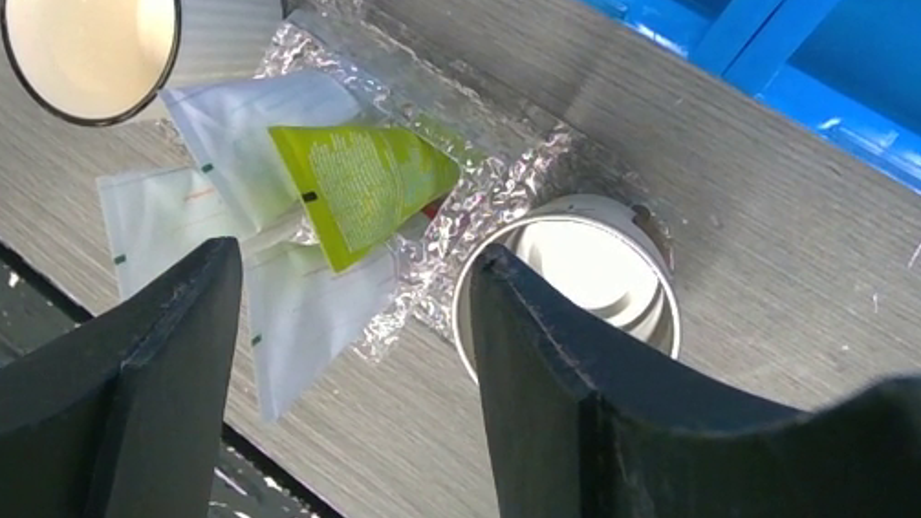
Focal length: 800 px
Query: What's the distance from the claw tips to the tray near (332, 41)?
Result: 0.167 m
